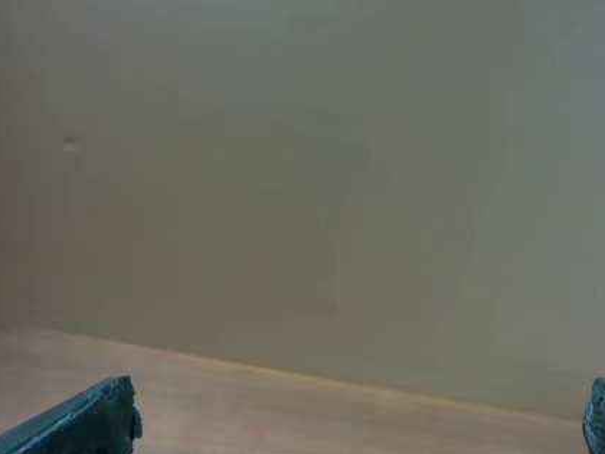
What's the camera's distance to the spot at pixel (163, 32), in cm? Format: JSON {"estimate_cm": 55.7}
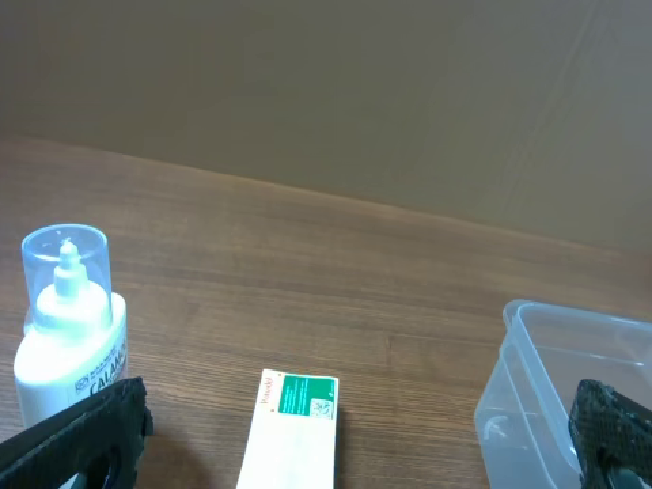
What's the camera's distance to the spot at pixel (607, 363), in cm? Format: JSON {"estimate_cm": 29.5}
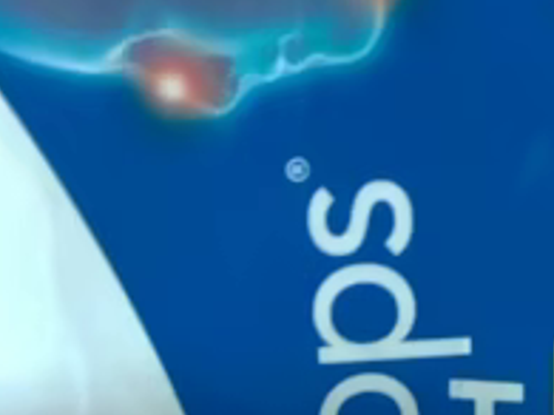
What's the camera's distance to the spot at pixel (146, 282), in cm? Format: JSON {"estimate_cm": 7.2}
